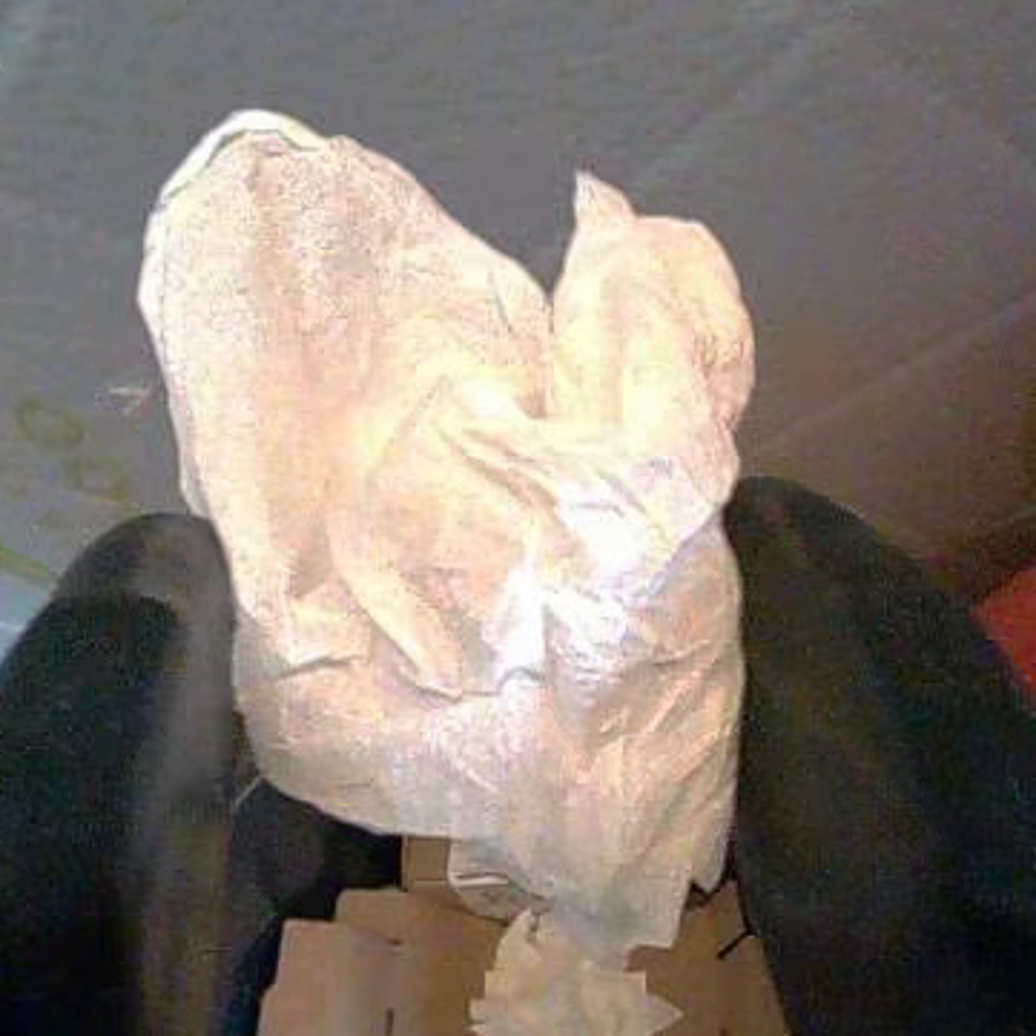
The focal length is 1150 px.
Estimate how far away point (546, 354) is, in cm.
9.3
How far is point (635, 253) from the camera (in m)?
0.09
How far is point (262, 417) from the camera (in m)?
0.09
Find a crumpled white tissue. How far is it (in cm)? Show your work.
Position in the image: (463, 566)
Endpoints: (212, 524), (720, 538)
Size in the image = sqrt((720 - 212)^2 + (538 - 524)^2) = 508 px
Real size ≈ 3.8 cm
Distance from the camera = focal length * real size / size in the image = 1150 * 3.8 / 508 = 8.6 cm
